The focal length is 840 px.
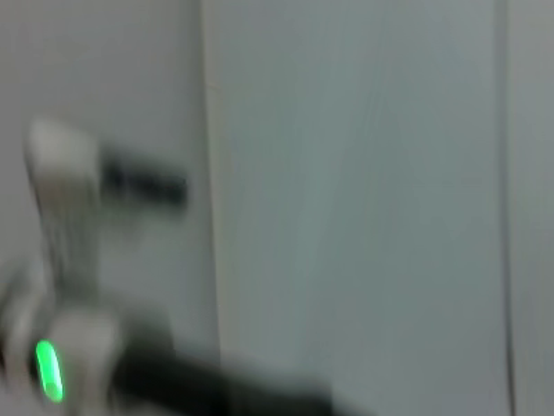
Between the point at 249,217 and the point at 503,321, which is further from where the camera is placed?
the point at 249,217

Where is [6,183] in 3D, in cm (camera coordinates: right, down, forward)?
(-22.7, -2.0, 72.5)

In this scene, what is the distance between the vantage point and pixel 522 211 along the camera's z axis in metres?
0.56

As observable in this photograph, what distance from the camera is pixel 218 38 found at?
2.711 feet

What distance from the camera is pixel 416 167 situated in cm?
64.2

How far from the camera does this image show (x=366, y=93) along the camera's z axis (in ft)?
2.22

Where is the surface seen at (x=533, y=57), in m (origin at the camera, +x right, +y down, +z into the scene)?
(0.169, -0.099, 0.552)

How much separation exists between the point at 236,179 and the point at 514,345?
340 millimetres

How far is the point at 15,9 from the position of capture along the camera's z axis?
729mm

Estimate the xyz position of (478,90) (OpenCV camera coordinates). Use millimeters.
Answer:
(143, -83, 593)

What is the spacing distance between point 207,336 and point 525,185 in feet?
1.32

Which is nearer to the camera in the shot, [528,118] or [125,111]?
[528,118]

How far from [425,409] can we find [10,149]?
1.334 feet

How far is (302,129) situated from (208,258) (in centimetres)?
18.4

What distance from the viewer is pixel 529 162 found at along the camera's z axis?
0.56m

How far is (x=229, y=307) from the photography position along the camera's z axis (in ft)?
2.75

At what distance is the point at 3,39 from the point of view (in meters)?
0.72

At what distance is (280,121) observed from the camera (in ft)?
2.50

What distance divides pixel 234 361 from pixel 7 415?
0.712 ft

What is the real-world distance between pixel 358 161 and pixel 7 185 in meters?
0.30
